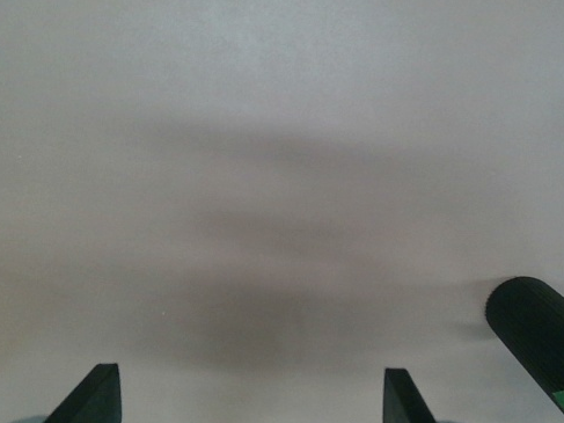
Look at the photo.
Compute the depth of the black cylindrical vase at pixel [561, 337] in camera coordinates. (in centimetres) Around 47.1cm.
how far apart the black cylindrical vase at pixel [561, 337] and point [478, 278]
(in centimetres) Around 13.3cm.
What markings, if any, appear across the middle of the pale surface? Soft, blurry darker bands that look like shadows extend across the middle of the surface.
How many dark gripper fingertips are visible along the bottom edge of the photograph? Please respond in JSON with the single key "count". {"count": 2}
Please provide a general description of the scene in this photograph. The photograph shows a plain, pale grey surface with soft, blurry shadows across its middle. A black cylindrical object with a small area of green enters the view at the right edge. Two dark gripper fingertips are visible along the bottom edge.
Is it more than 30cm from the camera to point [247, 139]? Yes.
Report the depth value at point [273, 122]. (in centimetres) Around 52.4cm.
